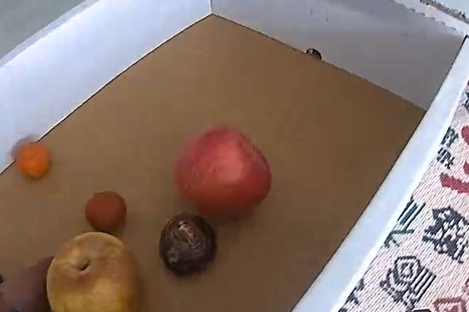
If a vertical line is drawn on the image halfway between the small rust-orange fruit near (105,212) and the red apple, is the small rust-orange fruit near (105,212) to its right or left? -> left
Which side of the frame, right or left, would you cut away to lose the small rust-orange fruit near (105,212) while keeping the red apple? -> left
